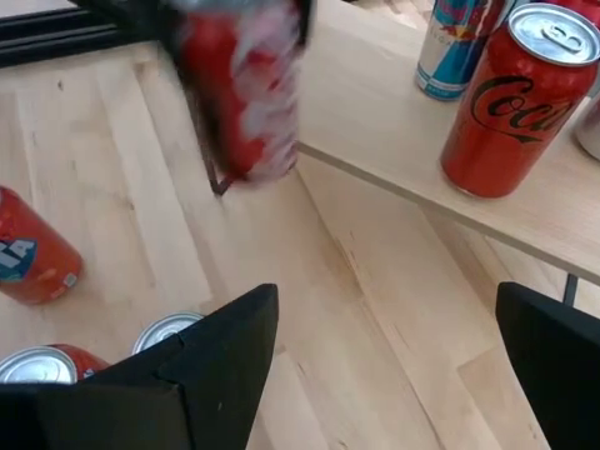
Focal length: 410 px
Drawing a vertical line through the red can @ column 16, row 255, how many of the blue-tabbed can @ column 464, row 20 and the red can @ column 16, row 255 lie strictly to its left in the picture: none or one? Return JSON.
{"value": "none"}
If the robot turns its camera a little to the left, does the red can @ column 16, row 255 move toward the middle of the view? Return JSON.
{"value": "yes"}
